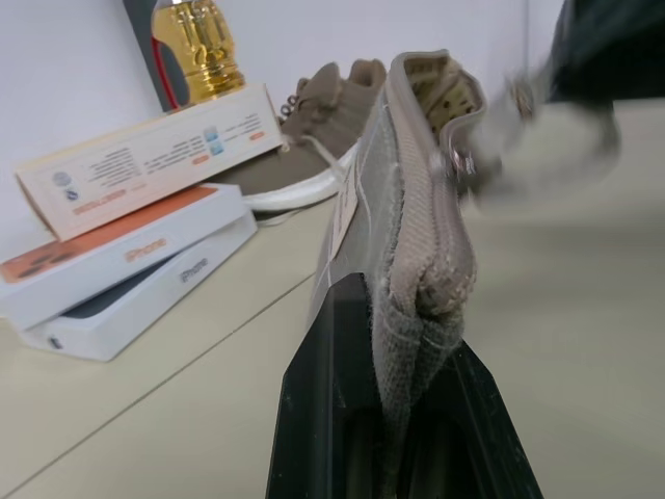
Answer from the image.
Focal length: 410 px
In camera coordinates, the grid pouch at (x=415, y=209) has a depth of 6.7 centimetres.
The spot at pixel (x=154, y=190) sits 34.1 centimetres from the camera.
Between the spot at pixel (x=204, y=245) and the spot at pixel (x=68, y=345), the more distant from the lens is the spot at pixel (x=204, y=245).
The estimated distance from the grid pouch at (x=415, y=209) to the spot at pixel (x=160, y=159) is 32.2 centimetres.
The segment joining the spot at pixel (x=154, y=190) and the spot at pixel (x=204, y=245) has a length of 6.9 centimetres.
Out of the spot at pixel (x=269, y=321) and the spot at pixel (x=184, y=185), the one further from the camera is the spot at pixel (x=184, y=185).
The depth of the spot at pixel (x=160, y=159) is 34.0 centimetres.
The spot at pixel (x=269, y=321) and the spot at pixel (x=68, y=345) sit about 13.4 centimetres from each other.
